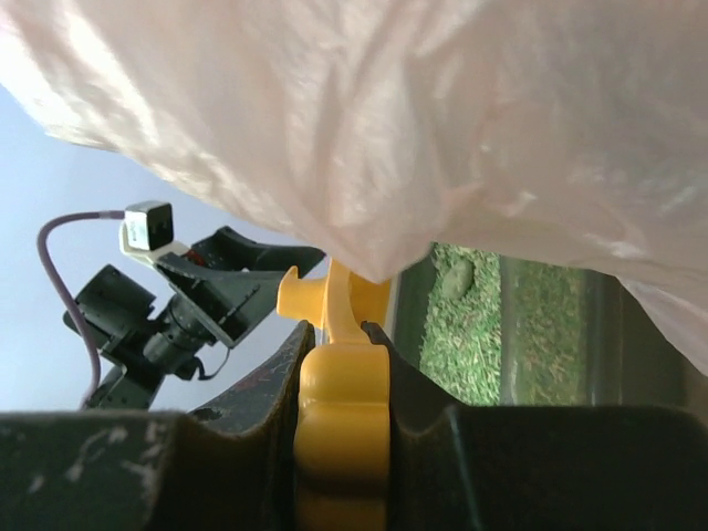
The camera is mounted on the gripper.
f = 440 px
<question>Find the depth of point (x=311, y=426).
(A) 76 millimetres
(B) 133 millimetres
(C) 233 millimetres</question>
<answer>A</answer>
<question>I want the depth gap: how far behind point (x=262, y=387) is point (x=676, y=366)?
(A) 103 millimetres
(B) 210 millimetres
(C) 147 millimetres</question>
<answer>A</answer>
<question>How far apart are point (x=328, y=305) and point (x=262, y=387) in real space, point to point?
(A) 32 millimetres
(B) 45 millimetres
(C) 88 millimetres
(D) 63 millimetres</question>
<answer>D</answer>
<question>How much distance separates the camera from point (x=328, y=305)?
(A) 38 millimetres
(B) 148 millimetres
(C) 75 millimetres
(D) 19 millimetres</question>
<answer>B</answer>
<question>Along the viewing direction, how far away is point (x=59, y=212)?
(A) 111 millimetres
(B) 789 millimetres
(C) 213 millimetres
(D) 410 millimetres</question>
<answer>B</answer>
<question>I need to know which of point (x=202, y=211) and point (x=382, y=462) is farther from the camera.
(A) point (x=382, y=462)
(B) point (x=202, y=211)</question>
<answer>B</answer>
